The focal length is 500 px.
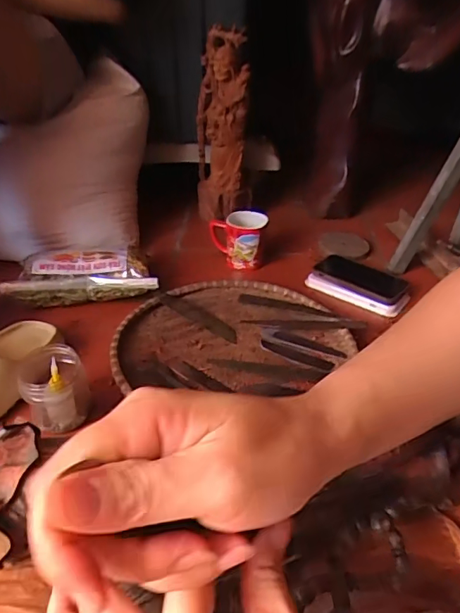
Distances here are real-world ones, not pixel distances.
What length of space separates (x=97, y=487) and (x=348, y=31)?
3.249 ft

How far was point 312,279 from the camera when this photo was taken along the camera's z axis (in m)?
0.874

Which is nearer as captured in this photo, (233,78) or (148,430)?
(148,430)

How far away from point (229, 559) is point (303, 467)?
43mm

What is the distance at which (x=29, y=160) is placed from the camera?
0.895 metres

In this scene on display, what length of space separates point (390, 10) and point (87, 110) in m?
0.579

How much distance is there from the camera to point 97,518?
15.2 centimetres

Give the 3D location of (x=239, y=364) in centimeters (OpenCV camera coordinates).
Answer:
(1.4, 8.1, 69.6)

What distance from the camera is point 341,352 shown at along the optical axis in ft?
2.343

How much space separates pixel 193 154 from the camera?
1.117 m

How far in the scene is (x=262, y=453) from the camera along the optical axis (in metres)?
0.174

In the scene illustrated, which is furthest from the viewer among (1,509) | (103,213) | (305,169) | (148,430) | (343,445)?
(305,169)

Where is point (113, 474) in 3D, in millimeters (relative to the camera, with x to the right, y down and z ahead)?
(-37, 54, 160)

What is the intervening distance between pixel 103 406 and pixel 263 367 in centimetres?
22.0

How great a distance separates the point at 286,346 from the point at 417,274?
33.4 centimetres

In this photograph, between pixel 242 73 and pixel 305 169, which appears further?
pixel 305 169

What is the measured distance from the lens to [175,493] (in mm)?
160

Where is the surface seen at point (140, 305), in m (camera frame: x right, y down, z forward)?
(-0.143, -0.001, 0.794)

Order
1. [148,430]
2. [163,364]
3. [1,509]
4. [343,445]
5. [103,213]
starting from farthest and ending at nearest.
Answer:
[103,213]
[163,364]
[1,509]
[343,445]
[148,430]

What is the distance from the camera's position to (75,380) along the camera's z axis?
0.587 metres

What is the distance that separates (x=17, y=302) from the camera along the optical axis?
0.787 metres

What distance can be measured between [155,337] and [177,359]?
6.4 cm

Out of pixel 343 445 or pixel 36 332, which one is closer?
pixel 343 445
